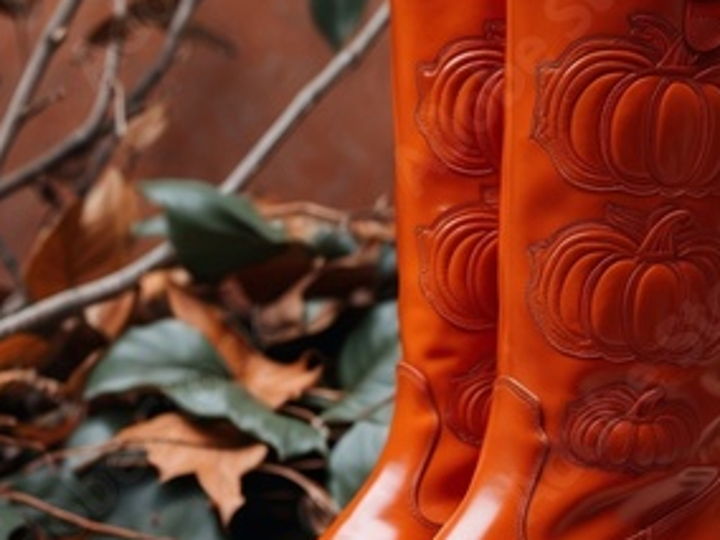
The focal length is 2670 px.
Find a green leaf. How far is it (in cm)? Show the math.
Pixel: (196, 384)
Edges: (112, 346), (325, 447)
Size in the image = √((325 - 112)² + (447 - 346)²) = 236 px
Real size ≈ 12.9 cm
Depth = focal length × real size / size in the image = 2670 × 12.9 / 236 = 145.9 cm
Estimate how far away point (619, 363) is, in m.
1.078
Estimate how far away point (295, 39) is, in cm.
180.9
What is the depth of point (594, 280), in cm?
106.9
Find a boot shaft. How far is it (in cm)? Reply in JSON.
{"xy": [637, 166], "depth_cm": 106.3}
